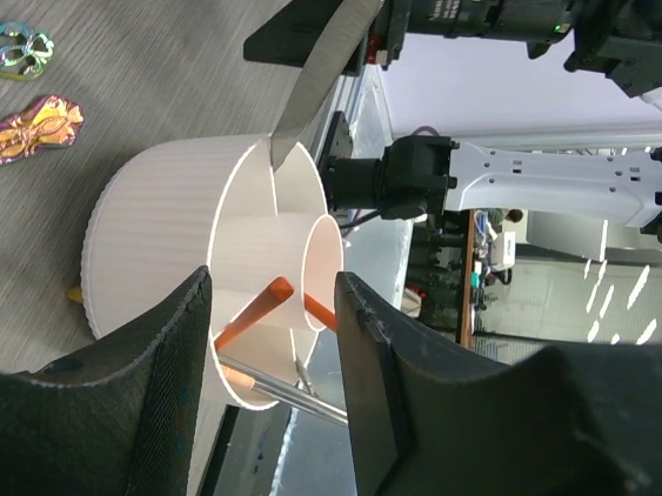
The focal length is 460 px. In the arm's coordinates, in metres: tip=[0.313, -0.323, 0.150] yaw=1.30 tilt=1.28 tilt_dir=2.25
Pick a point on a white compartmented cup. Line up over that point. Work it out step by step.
White compartmented cup: pixel (193, 202)
Going straight down, the gripper lands at: (8, 257)
Error right in the picture ≈ 0.032 m
Error up in the picture ≈ 0.024 m
Picture right, in the arm's axes = (cos(yaw), sin(yaw)) = (cos(1.30), sin(1.30)) = (0.267, 0.964)
Picture up, in the arm's axes = (-sin(yaw), cos(yaw)) = (-0.964, 0.267)
Move = error right × picture right + error up × picture up = 0.032 × (0.267, 0.964) + 0.024 × (-0.964, 0.267) = (-0.015, 0.037) m
Goal = tip + move = (0.313, -0.323) + (-0.015, 0.037) = (0.298, -0.286) m
Distance to move = √((-0.015)² + 0.037²) = 0.040 m
Already lined up (within 0.02 m)? 0.040 ≥ 0.02, so no
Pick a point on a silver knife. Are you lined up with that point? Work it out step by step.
Silver knife: pixel (313, 78)
Going straight down, the gripper lands at: (8, 257)
Error right in the picture ≈ 0.039 m
Error up in the picture ≈ 0.074 m
Picture right, in the arm's axes = (cos(yaw), sin(yaw)) = (cos(1.30), sin(1.30)) = (0.267, 0.964)
Picture up, in the arm's axes = (-sin(yaw), cos(yaw)) = (-0.964, 0.267)
Move = error right × picture right + error up × picture up = 0.039 × (0.267, 0.964) + 0.074 × (-0.964, 0.267) = (-0.061, 0.057) m
Goal = tip + move = (0.313, -0.323) + (-0.061, 0.057) = (0.252, -0.266) m
Distance to move = √((-0.061)² + 0.057²) = 0.083 m
Lined up (within 0.02 m)? 0.083 ≥ 0.02, so no
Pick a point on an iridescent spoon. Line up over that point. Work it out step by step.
Iridescent spoon: pixel (48, 125)
Going straight down, the gripper lands at: (8, 257)
Error right in the picture ≈ 0.016 m
Error up in the picture ≈ 0.063 m
Picture right, in the arm's axes = (cos(yaw), sin(yaw)) = (cos(1.30), sin(1.30)) = (0.267, 0.964)
Picture up, in the arm's axes = (-sin(yaw), cos(yaw)) = (-0.964, 0.267)
Move = error right × picture right + error up × picture up = 0.016 × (0.267, 0.964) + 0.063 × (-0.964, 0.267) = (-0.056, 0.032) m
Goal = tip + move = (0.313, -0.323) + (-0.056, 0.032) = (0.257, -0.291) m
Distance to move = √((-0.056)² + 0.032²) = 0.064 m
Already lined up (within 0.02 m)? 0.064 ≥ 0.02, so no
